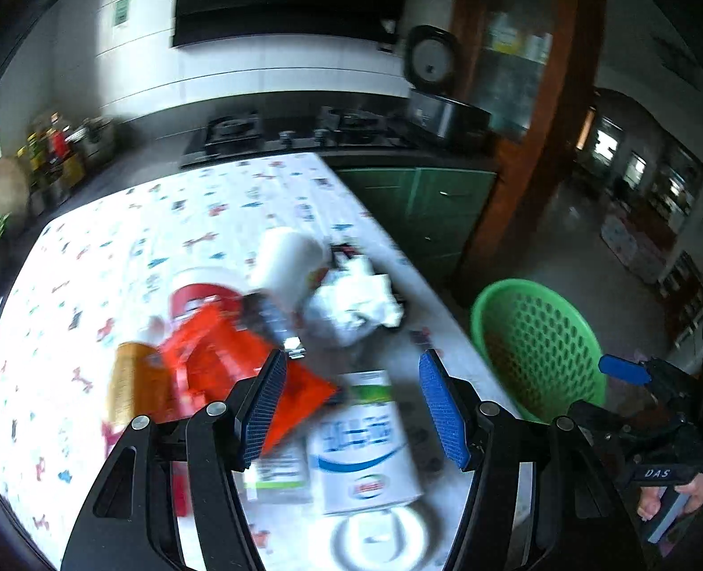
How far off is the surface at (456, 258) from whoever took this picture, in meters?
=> Roughly 1.260 meters.
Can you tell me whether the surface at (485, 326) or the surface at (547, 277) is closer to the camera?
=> The surface at (485, 326).
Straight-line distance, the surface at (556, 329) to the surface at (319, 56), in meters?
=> Roughly 1.228 meters.
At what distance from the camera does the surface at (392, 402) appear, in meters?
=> Roughly 0.191 meters.
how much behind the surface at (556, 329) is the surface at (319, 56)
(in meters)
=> Roughly 0.433 meters.
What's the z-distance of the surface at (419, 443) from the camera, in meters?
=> Roughly 0.211 meters.
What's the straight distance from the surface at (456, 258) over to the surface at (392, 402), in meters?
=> Roughly 1.190 meters.
